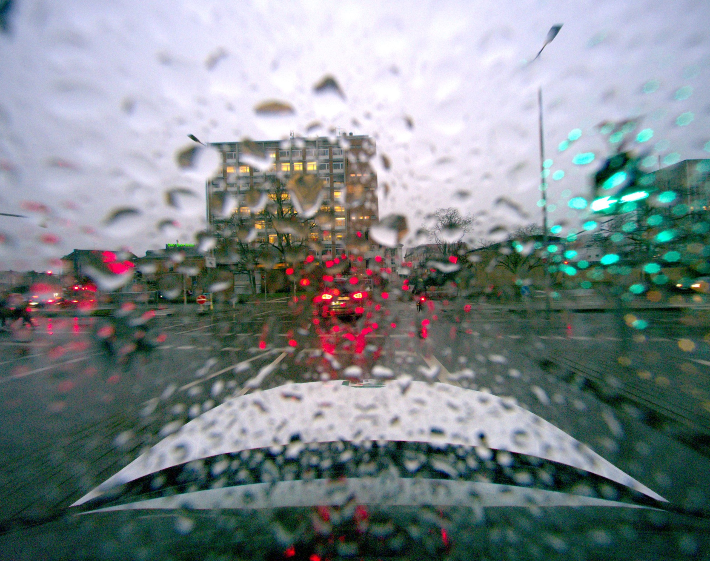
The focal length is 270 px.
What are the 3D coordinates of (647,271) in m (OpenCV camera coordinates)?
(37.69, -1.01, 34.88)

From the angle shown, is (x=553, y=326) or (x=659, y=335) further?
(x=553, y=326)

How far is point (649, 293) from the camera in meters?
23.0

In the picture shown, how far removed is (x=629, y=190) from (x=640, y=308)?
37.0 feet

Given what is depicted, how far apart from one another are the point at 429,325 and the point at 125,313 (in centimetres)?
1099

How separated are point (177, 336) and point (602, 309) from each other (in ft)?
74.6

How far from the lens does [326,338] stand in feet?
33.8

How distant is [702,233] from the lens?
29.5 metres

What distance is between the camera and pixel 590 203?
4.22m

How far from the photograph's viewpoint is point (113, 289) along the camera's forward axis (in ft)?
145

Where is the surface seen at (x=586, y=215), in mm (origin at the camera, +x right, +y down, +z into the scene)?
(3668, -1019, 4303)

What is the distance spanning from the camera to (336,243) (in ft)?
221

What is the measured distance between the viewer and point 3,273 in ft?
150

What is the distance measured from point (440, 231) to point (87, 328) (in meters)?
58.9

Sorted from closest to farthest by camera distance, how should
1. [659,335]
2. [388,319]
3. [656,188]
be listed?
1. [656,188]
2. [659,335]
3. [388,319]

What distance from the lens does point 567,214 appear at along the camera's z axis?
4459mm

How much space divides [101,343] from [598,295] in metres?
31.8

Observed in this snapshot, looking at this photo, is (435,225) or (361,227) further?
(361,227)

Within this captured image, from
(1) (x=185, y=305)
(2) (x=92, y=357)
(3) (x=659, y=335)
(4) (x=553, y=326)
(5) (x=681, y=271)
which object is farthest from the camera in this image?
(5) (x=681, y=271)

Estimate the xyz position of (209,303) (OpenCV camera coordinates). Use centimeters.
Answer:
(-1010, 166, 1779)

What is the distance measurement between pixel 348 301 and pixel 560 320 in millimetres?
9738

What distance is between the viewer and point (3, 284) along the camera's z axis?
150 feet
